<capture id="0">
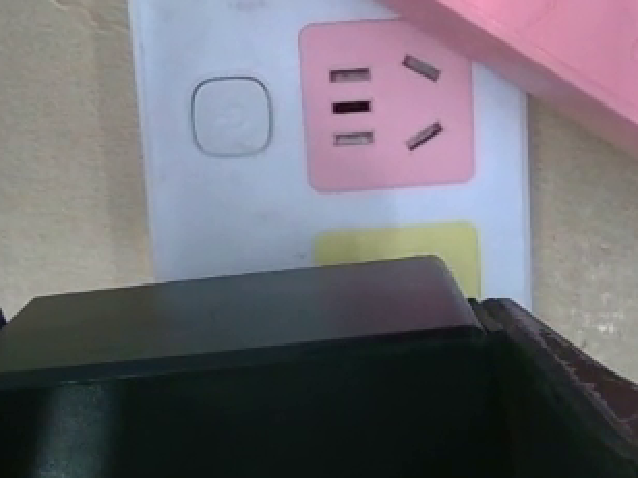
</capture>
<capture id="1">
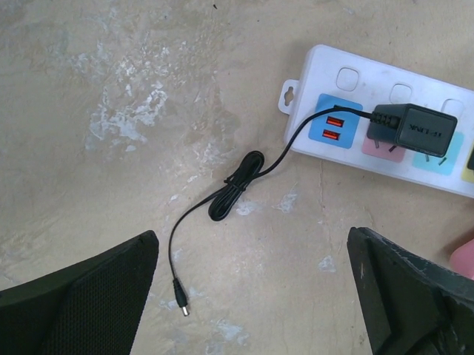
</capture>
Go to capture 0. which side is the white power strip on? left
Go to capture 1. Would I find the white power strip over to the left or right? right
